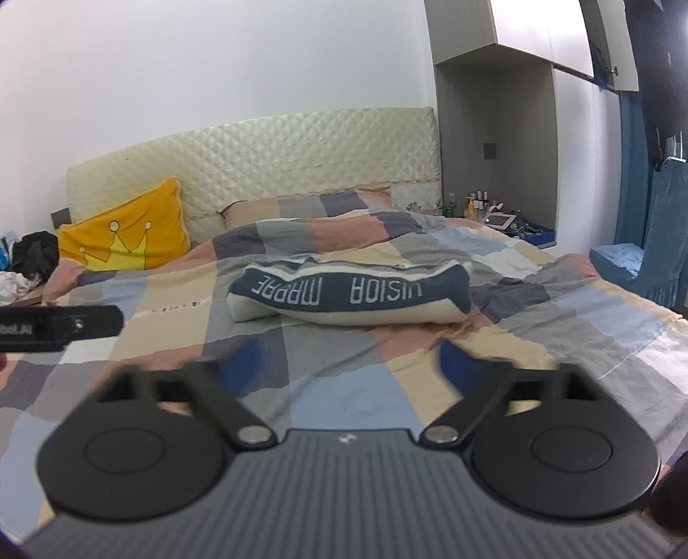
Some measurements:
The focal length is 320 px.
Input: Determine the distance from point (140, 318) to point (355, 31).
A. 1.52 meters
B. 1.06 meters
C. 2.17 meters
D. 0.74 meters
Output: A
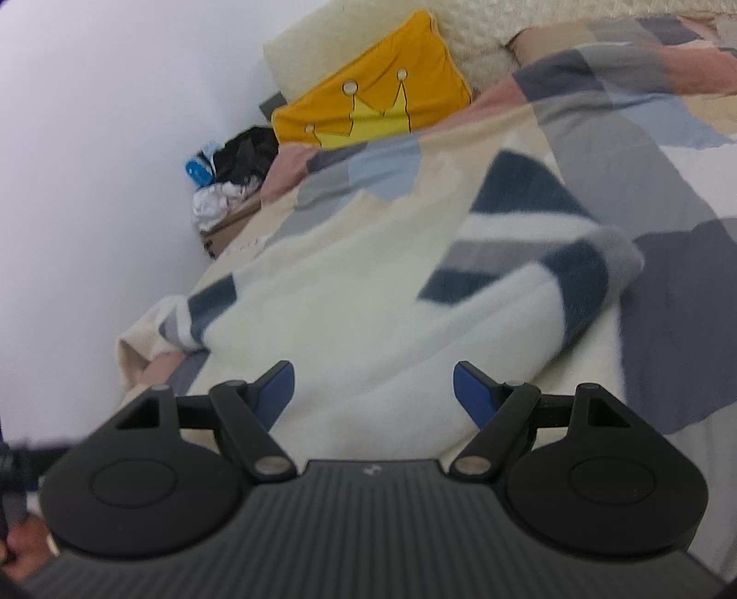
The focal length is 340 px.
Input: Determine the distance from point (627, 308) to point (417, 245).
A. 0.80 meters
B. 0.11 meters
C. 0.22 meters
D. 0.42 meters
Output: C
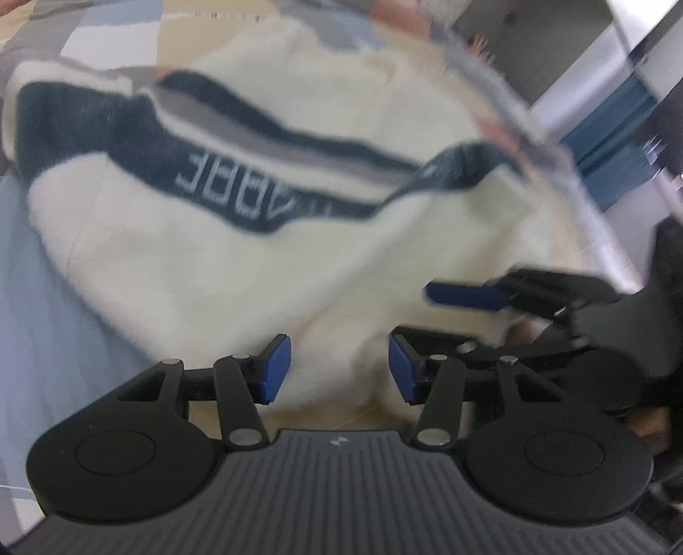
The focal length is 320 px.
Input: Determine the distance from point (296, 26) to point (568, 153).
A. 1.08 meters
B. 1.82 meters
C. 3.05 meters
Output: A
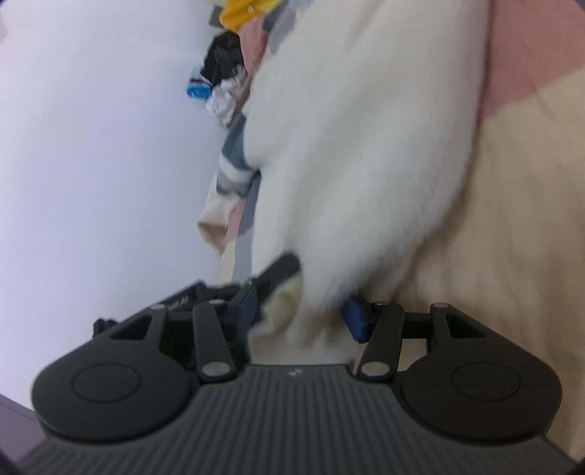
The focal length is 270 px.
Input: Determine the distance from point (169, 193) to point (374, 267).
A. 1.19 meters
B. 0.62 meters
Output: A
